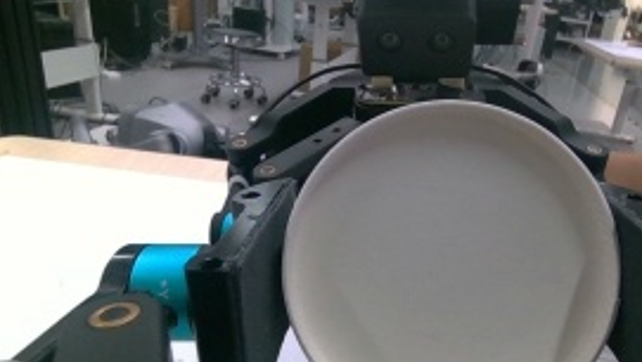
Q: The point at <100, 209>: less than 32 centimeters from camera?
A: no
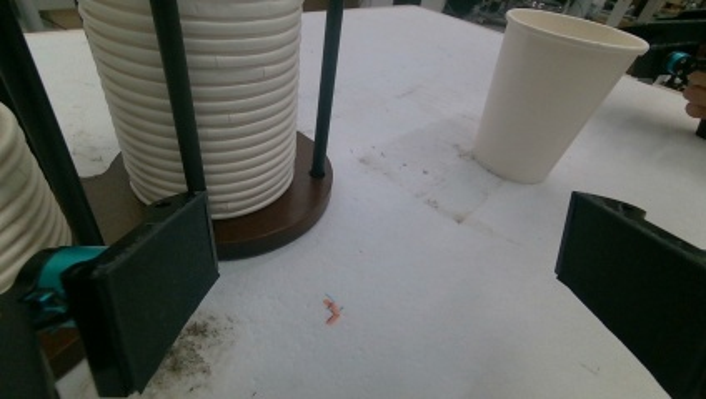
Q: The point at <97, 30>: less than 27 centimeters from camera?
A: yes
